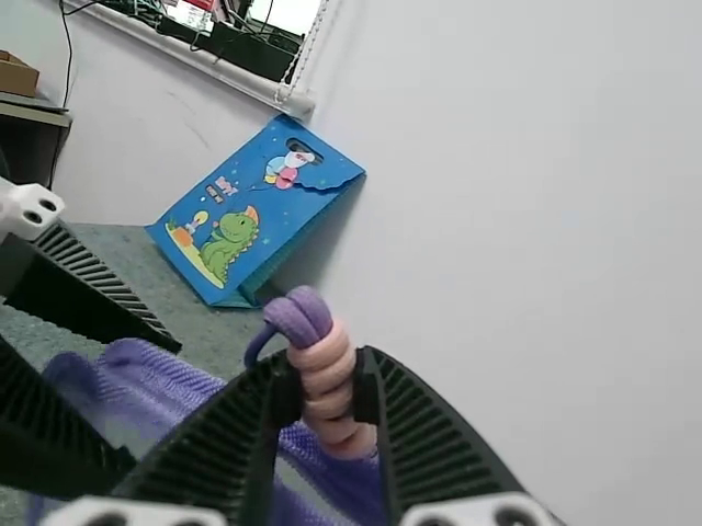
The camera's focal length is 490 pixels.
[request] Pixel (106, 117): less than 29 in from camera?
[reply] no
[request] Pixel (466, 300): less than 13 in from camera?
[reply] no
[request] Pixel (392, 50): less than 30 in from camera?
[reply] yes
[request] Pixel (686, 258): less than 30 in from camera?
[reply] yes
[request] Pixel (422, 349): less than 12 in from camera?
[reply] no
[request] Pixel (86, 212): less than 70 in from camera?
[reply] yes
